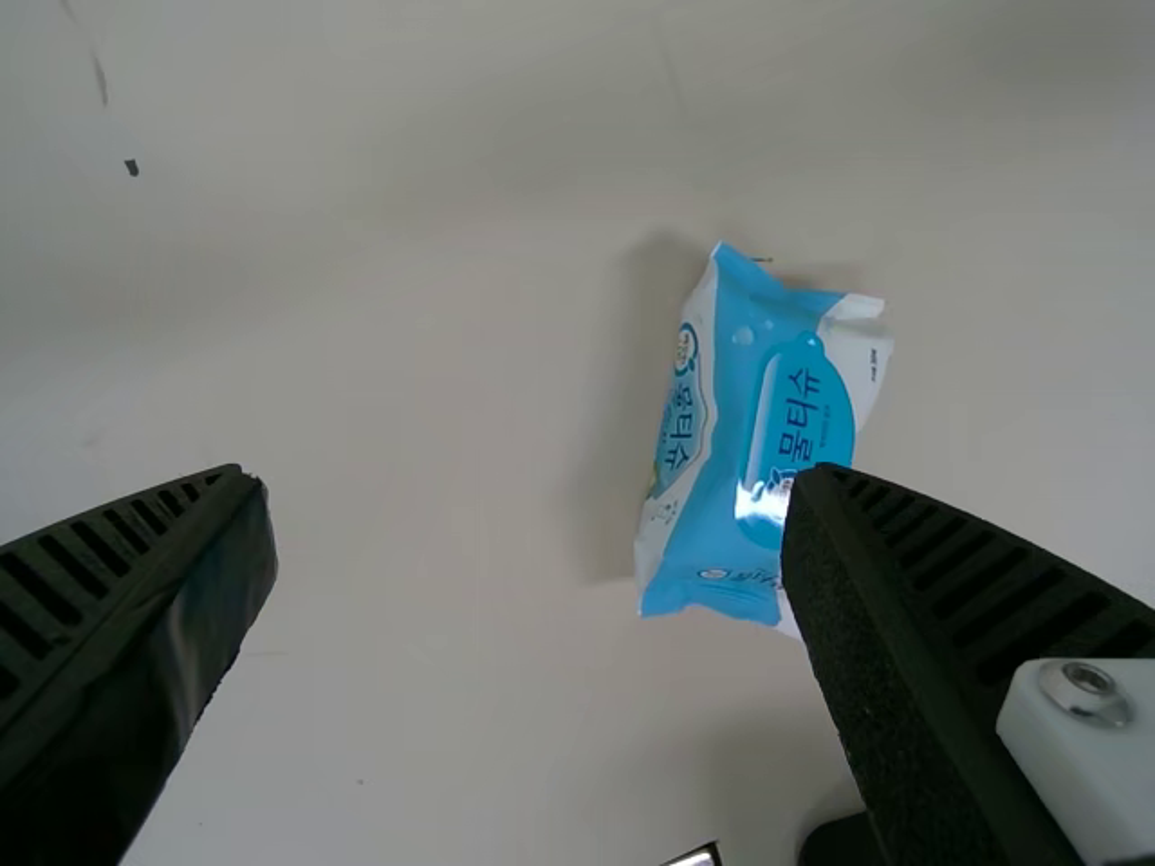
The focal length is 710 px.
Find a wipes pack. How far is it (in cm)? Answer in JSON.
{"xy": [758, 442], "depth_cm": 25.7}
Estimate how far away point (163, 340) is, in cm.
26.6
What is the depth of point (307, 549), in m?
0.271
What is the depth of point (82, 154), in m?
0.265
